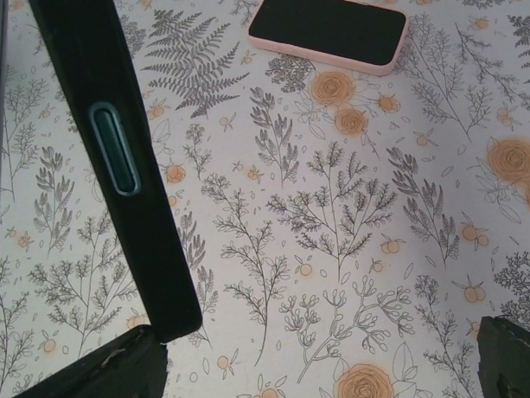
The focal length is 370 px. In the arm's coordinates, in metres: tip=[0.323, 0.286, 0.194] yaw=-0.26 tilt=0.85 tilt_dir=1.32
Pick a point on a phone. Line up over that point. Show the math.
Phone: pixel (343, 34)
Where the gripper would land: (328, 361)
Error right in the image: about 0.016 m
Error up in the image: about 0.293 m
Image right, in the arm's axes = (cos(yaw), sin(yaw)) = (cos(-0.26), sin(-0.26)) = (0.966, -0.257)
Image up, in the arm's axes = (-sin(yaw), cos(yaw)) = (0.257, 0.966)
Move = error right * image right + error up * image up = 0.016 * (0.966, -0.257) + 0.293 * (0.257, 0.966) = (0.091, 0.279) m
Target = tip + move = (0.323, 0.286) + (0.091, 0.279) = (0.414, 0.565) m
Distance to move = sqrt(0.091^2 + 0.279^2) = 0.293 m
Lined up before the move (within 0.02 m)? 0.293 >= 0.02, so no
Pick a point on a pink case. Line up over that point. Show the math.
Pink case: pixel (377, 69)
Where the gripper would land: (328, 361)
Error right in the image: about 0.047 m
Error up in the image: about 0.252 m
Image right, in the arm's axes = (cos(yaw), sin(yaw)) = (cos(-0.26), sin(-0.26)) = (0.966, -0.257)
Image up, in the arm's axes = (-sin(yaw), cos(yaw)) = (0.257, 0.966)
Move = error right * image right + error up * image up = 0.047 * (0.966, -0.257) + 0.252 * (0.257, 0.966) = (0.110, 0.231) m
Target = tip + move = (0.323, 0.286) + (0.110, 0.231) = (0.433, 0.517) m
Distance to move = sqrt(0.110^2 + 0.231^2) = 0.256 m
Lined up before the move (within 0.02 m)? 0.256 >= 0.02, so no
